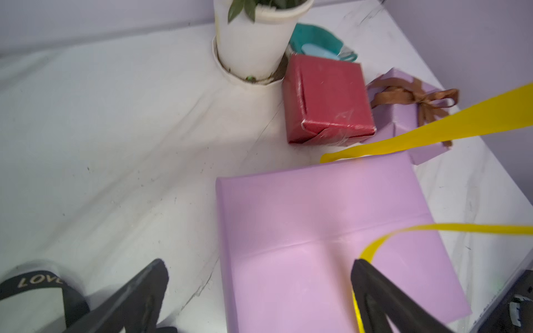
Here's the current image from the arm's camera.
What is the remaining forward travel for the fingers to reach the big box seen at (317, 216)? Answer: ~8.0 cm
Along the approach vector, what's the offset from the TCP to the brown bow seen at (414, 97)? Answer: ~29.1 cm
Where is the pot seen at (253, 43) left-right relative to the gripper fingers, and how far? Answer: Left 1.4 cm
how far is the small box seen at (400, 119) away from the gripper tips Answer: ~35.4 cm
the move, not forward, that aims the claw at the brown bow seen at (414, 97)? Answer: Right 27.8 cm, up 3.6 cm
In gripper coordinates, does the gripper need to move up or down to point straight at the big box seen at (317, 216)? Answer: Down
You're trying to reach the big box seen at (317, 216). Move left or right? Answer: Right
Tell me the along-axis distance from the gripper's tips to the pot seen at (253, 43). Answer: ~28.1 cm
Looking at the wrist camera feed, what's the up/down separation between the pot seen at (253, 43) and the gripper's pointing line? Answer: Up 11.5 cm
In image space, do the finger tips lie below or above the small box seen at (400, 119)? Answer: Below
